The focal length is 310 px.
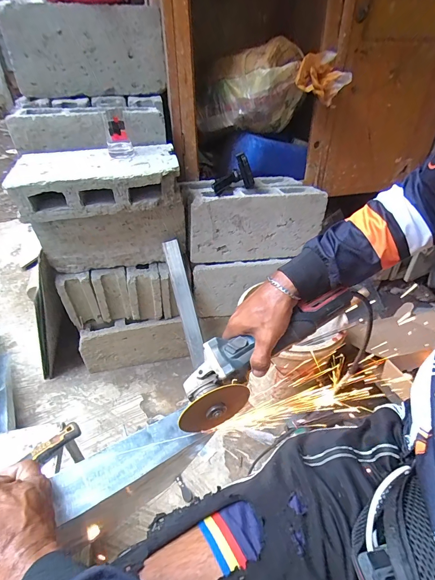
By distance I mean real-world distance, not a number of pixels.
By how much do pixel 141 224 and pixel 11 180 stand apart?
313 mm

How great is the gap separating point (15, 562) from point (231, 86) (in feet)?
3.676

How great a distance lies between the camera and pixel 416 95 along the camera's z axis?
3.485 ft

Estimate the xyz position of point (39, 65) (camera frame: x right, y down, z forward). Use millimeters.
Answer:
(-462, -581, 838)

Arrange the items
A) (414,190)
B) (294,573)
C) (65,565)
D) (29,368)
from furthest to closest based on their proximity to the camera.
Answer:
1. (29,368)
2. (414,190)
3. (294,573)
4. (65,565)

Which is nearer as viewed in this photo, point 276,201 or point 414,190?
point 414,190

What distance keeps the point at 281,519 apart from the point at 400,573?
0.380ft

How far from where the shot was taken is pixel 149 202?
0.794m

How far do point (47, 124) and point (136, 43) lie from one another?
35.1cm

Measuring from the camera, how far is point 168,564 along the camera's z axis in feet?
0.924

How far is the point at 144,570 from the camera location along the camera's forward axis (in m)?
0.280

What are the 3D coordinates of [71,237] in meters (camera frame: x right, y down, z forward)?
(-0.400, -0.143, 0.864)

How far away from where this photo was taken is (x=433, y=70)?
1033mm

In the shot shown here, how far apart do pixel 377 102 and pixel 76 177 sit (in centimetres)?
96.3

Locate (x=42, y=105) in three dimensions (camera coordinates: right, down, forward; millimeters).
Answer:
(-472, -498, 867)

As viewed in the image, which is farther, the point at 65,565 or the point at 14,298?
the point at 14,298

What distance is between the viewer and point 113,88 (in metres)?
0.923

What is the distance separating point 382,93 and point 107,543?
147.8 cm

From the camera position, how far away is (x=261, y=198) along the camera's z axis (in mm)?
874

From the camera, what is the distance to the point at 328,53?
36.03 inches

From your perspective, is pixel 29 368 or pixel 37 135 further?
pixel 29 368

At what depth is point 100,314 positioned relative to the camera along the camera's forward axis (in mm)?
1004

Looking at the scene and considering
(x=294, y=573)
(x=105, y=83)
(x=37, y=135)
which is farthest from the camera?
(x=105, y=83)
